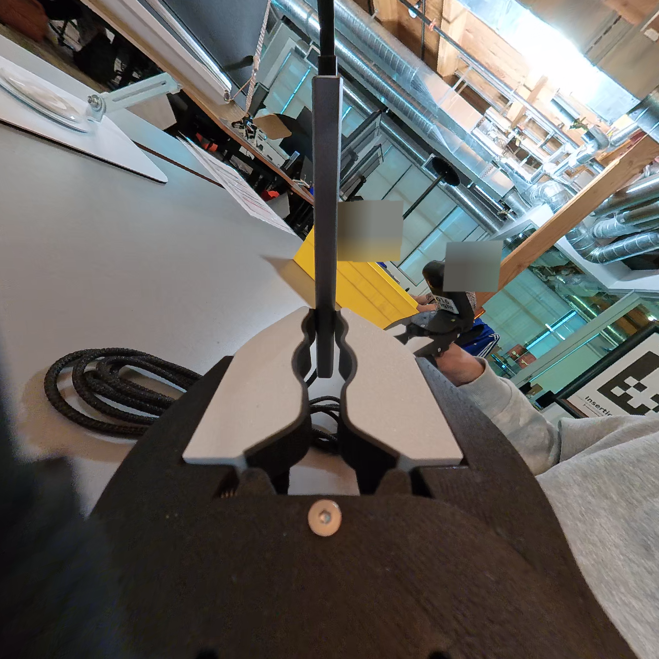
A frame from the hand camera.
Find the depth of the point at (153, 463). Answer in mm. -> Depth: 63 mm.
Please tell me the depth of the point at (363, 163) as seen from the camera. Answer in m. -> About 1.465 m from the camera.
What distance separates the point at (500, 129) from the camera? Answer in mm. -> The camera is 3766 mm from the point at (500, 129).
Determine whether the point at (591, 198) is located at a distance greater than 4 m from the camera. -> no
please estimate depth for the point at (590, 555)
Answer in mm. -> 222 mm.
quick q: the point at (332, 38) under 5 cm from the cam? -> no
